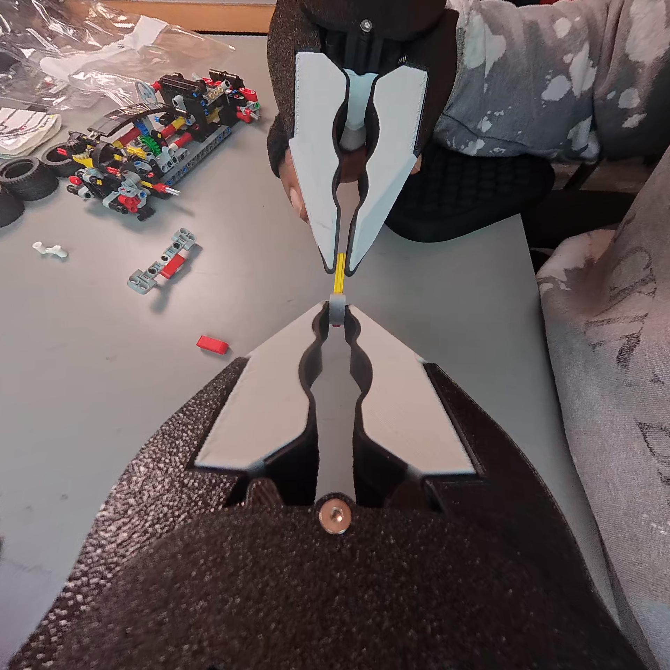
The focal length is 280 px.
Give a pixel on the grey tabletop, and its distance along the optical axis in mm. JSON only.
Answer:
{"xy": [234, 318], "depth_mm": 229}

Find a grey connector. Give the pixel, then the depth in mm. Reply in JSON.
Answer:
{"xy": [337, 308], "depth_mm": 139}

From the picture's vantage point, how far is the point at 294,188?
6.94 inches

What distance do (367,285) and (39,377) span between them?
0.261 meters

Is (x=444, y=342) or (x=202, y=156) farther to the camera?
(x=202, y=156)

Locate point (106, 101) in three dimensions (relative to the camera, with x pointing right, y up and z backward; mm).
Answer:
(-304, 311, -374)

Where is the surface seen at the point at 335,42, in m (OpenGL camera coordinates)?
(0.000, 0.143, -0.138)

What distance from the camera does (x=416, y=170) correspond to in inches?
7.06

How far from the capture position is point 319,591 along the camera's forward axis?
4.3cm

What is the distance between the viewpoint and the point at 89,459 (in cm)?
18.4

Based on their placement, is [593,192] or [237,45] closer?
[593,192]

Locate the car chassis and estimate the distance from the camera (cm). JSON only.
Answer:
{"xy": [152, 145], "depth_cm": 28.9}

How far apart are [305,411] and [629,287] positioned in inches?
7.65

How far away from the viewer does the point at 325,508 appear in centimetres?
5.4

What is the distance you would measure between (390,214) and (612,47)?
204mm

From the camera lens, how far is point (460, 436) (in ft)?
0.233

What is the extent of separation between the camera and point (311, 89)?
0.441 ft

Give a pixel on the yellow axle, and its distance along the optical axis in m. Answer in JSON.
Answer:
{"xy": [341, 272], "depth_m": 0.144}

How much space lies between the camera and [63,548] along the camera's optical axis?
0.534ft

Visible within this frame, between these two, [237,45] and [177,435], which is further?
[237,45]

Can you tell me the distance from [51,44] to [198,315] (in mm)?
477
